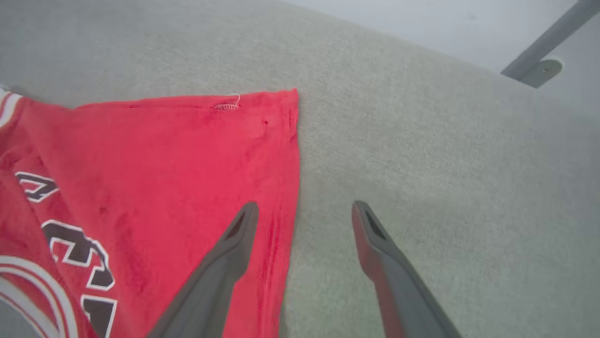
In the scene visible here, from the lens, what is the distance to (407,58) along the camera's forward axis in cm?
27.0

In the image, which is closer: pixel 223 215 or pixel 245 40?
pixel 223 215

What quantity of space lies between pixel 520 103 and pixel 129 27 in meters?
0.48

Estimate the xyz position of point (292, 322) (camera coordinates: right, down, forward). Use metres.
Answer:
(-0.006, 0.131, 0.193)

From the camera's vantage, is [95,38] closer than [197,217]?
No

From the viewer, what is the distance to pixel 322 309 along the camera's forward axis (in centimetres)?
19.5

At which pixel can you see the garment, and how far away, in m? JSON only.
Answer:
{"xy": [164, 159], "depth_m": 0.218}

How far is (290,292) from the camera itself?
19.9 centimetres

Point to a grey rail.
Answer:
[548, 32]

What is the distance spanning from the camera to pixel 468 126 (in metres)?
0.24

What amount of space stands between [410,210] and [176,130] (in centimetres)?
24.3

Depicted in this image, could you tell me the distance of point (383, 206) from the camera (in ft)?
0.71

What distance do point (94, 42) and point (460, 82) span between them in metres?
0.45

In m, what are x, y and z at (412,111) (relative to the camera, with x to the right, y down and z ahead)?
(0.122, -0.061, 0.247)

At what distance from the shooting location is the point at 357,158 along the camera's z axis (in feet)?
0.76

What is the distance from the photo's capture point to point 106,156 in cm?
21.5

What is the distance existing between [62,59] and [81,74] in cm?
4.4

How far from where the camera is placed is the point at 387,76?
261mm
